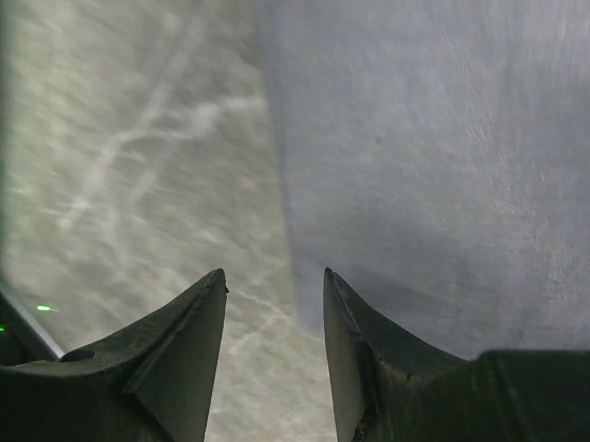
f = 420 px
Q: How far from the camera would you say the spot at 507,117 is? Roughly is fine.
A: Depth: 13 cm.
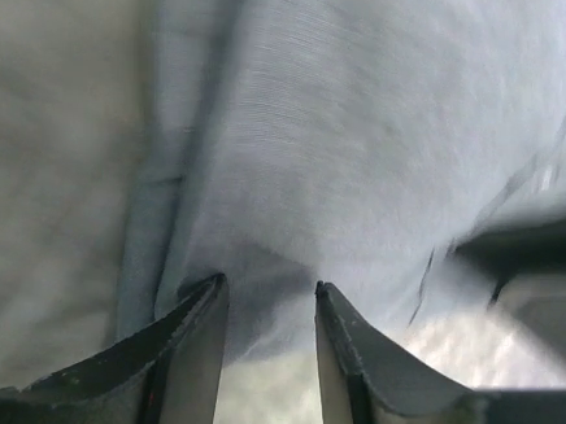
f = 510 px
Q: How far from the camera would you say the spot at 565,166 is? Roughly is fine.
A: Depth: 26 cm.
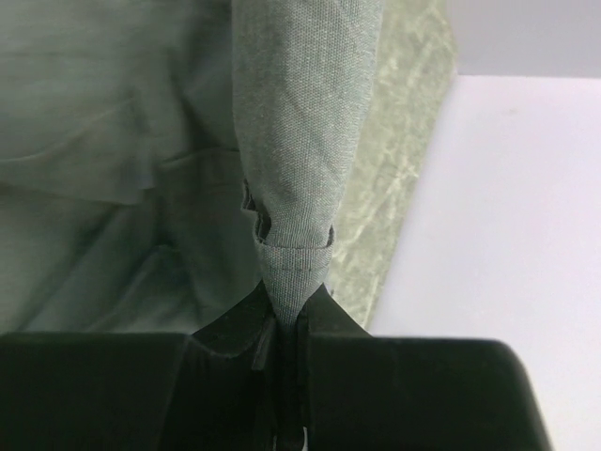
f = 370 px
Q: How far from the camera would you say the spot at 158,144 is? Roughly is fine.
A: Depth: 20 cm.
